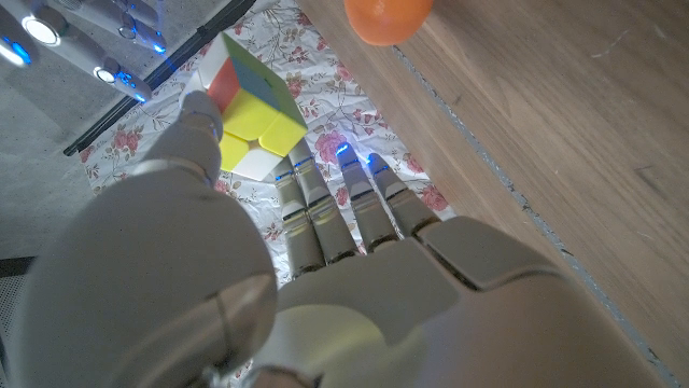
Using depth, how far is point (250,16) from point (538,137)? 80.0 cm
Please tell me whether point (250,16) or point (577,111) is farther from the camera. point (250,16)
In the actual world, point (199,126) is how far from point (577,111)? 22.5 cm
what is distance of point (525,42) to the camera 16.4 cm
